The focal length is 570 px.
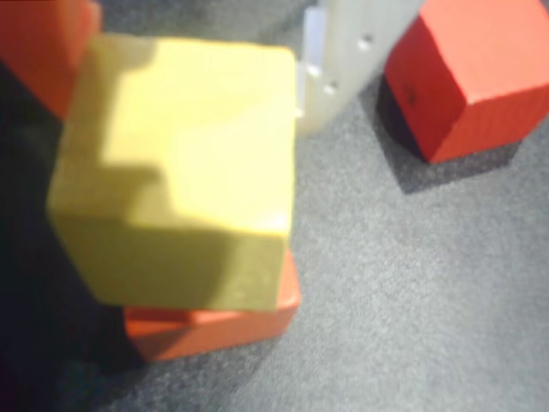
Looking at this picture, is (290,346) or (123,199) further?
(290,346)

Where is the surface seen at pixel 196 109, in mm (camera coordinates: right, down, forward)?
(-13, -13, 75)

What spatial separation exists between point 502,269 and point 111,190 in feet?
0.349

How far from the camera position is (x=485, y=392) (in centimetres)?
12.8

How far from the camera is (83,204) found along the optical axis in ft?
0.221

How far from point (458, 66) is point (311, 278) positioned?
0.061m

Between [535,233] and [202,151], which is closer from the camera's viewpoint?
[202,151]

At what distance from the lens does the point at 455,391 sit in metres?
0.128

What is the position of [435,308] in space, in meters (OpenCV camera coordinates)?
(0.034, 0.026, 0.135)

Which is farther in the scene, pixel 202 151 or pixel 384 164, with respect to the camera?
pixel 384 164

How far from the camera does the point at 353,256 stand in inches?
5.48

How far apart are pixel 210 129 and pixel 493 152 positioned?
0.105 metres

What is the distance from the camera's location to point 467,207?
147 mm

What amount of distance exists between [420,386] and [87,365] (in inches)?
2.99

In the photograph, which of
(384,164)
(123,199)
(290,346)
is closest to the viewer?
(123,199)

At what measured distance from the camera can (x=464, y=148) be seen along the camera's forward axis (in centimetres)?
14.9

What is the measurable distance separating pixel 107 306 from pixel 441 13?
10.6 centimetres

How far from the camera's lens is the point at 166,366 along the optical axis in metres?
0.124

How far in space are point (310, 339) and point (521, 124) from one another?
0.259ft

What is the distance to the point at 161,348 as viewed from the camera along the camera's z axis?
109mm

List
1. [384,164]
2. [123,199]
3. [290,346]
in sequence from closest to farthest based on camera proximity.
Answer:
[123,199] → [290,346] → [384,164]

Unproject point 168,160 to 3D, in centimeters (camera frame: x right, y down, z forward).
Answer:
(-1.6, -0.5, 7.1)

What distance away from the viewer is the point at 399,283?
137 mm
